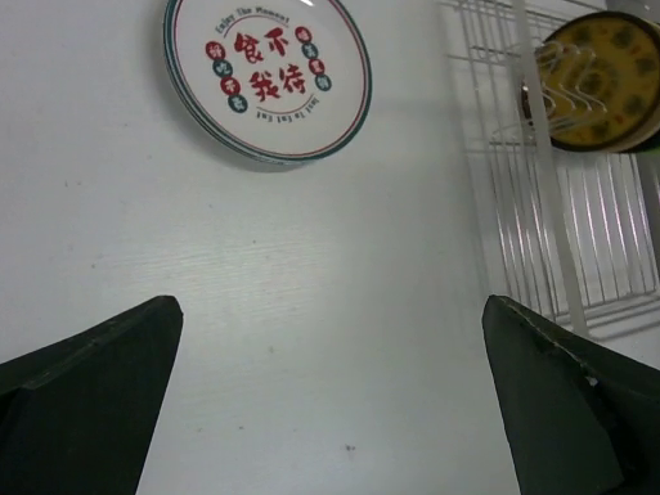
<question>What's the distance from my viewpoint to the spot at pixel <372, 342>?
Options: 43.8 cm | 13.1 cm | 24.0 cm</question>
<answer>43.8 cm</answer>
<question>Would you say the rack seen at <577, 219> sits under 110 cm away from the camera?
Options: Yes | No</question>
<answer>Yes</answer>
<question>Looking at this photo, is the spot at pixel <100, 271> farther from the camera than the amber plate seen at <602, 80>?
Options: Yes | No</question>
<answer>No</answer>
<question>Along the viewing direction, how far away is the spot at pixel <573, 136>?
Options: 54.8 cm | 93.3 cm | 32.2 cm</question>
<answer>54.8 cm</answer>
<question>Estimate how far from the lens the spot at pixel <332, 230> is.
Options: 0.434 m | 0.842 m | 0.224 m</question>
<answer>0.434 m</answer>
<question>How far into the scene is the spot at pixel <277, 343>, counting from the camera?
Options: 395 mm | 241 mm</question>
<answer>395 mm</answer>
